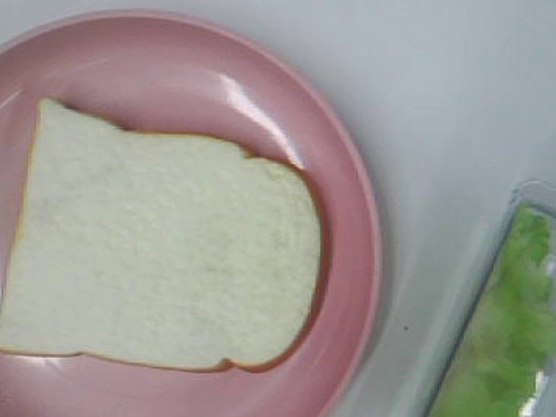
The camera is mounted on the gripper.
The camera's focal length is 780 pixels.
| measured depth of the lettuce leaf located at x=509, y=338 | 28 cm |
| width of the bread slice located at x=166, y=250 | 12 cm |
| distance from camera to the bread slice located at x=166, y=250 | 33 cm |
